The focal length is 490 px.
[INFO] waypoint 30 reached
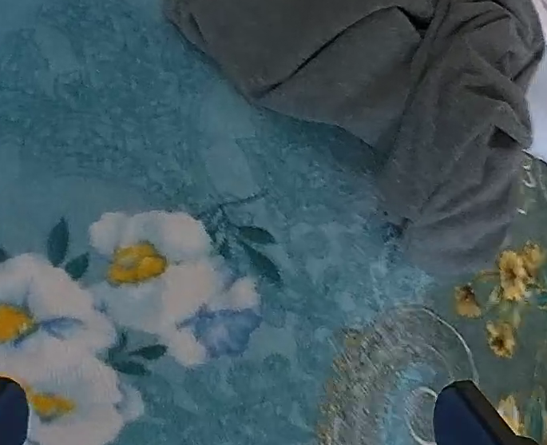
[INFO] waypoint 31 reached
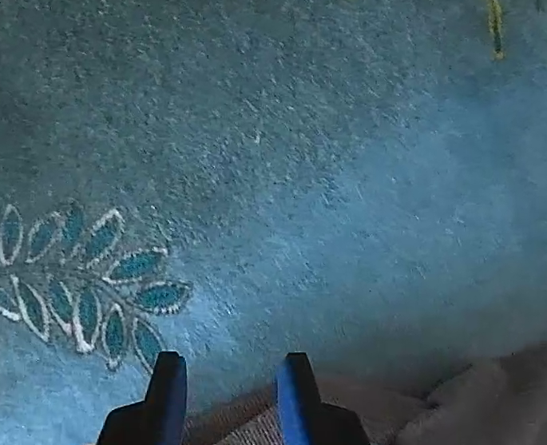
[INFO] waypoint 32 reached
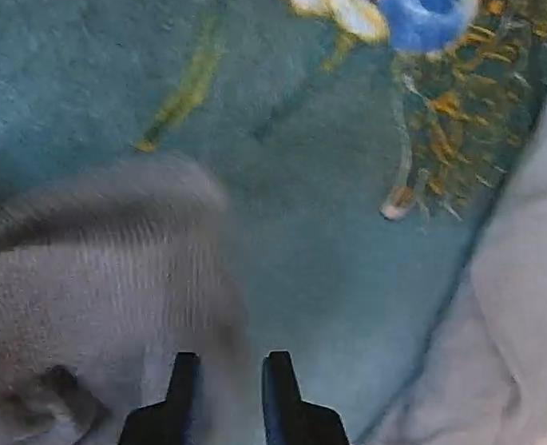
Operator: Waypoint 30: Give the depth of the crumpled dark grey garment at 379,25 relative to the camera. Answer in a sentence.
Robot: The depth is 27.1 cm.
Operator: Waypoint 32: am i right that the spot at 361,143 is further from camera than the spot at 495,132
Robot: Nope.
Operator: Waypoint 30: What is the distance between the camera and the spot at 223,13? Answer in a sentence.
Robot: That's 26.8 cm.
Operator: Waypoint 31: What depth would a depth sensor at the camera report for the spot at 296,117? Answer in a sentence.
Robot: It's about 21.3 cm away.
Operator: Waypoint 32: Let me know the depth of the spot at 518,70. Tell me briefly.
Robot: About 30.5 cm from the camera.
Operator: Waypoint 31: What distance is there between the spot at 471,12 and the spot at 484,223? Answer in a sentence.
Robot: That's roughly 11.3 cm.
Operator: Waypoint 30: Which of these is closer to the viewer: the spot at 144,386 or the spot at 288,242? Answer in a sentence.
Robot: Pretty sure it's the spot at 144,386.
